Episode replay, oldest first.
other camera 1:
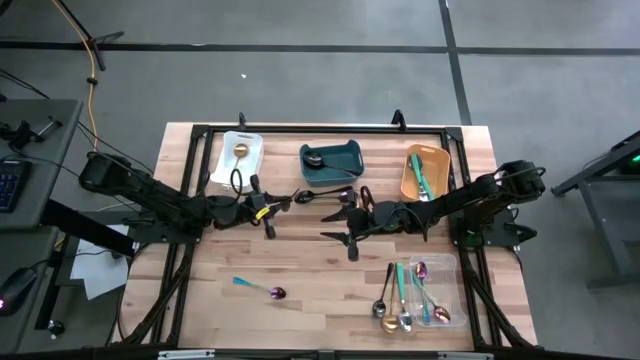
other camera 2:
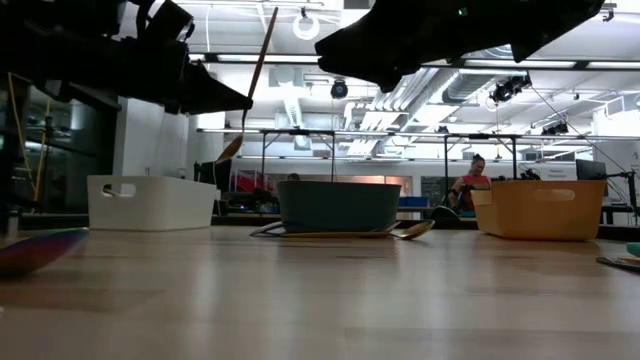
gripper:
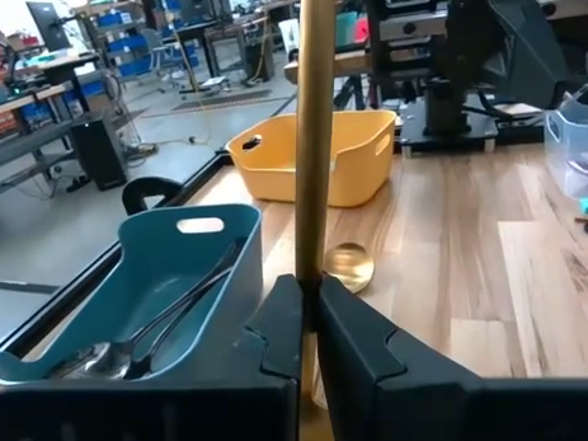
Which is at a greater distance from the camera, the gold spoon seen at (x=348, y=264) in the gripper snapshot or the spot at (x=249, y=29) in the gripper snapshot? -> spot at (x=249, y=29) in the gripper snapshot
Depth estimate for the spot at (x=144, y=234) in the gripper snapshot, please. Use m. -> 0.39
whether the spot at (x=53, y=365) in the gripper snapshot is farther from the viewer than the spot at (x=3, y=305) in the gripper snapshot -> no
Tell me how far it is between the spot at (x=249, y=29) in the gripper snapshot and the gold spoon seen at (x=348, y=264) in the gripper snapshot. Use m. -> 5.88
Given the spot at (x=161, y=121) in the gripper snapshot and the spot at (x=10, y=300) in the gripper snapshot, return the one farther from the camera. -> spot at (x=161, y=121) in the gripper snapshot
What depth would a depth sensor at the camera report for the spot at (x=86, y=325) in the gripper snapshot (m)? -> 0.32
